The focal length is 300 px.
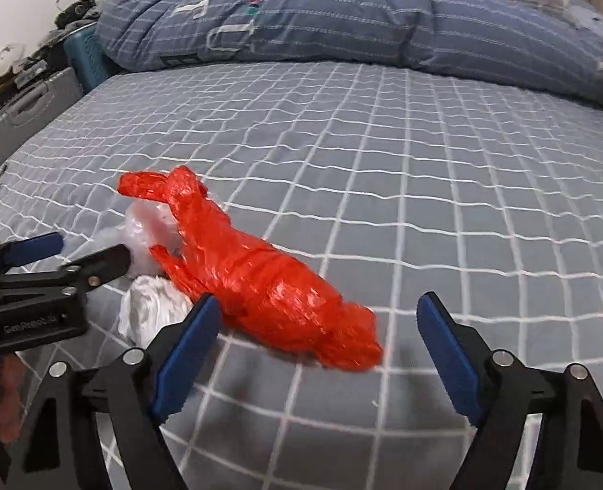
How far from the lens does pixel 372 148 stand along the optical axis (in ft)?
1.01

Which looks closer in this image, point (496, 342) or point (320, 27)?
point (496, 342)

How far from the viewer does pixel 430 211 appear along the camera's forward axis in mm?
232

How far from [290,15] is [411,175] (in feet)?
1.65

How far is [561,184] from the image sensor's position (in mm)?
239

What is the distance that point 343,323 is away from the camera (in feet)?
0.47

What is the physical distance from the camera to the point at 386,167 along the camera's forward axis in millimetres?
282

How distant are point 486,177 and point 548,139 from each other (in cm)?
21.2

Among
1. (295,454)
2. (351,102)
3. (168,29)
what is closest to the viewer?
(295,454)

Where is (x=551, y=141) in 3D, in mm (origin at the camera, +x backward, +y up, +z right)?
(-308, 149, 379)

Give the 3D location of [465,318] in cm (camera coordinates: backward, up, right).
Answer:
(-16.5, -4.9, 10.4)

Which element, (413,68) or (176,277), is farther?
(413,68)

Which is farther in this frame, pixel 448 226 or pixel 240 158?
pixel 240 158

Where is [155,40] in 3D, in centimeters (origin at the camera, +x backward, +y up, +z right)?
(-65.0, 59.6, -45.5)

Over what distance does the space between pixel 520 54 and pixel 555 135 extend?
0.24m

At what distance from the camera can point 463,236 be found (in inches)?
8.21

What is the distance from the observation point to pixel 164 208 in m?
0.19

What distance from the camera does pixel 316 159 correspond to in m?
0.30

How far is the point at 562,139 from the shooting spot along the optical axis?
1.024ft

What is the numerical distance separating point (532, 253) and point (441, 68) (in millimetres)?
499

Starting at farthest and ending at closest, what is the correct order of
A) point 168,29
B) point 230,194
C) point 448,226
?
1. point 168,29
2. point 230,194
3. point 448,226

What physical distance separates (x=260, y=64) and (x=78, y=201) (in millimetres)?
526

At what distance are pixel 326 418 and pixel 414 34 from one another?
646mm
